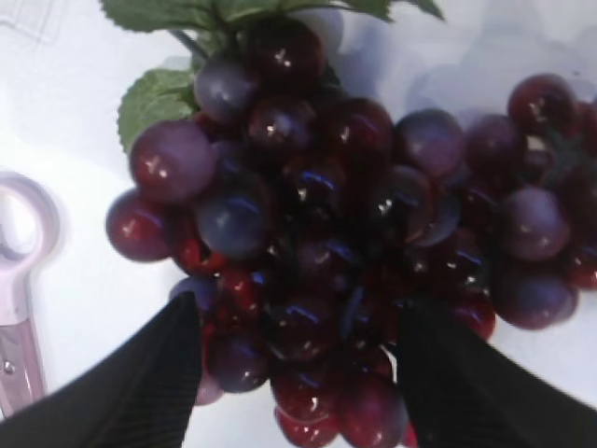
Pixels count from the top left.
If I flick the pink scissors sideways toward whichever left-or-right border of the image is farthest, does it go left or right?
Right.
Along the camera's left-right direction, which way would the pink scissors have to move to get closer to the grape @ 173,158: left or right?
Right.
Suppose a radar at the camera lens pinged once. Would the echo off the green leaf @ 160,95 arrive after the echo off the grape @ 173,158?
Yes.
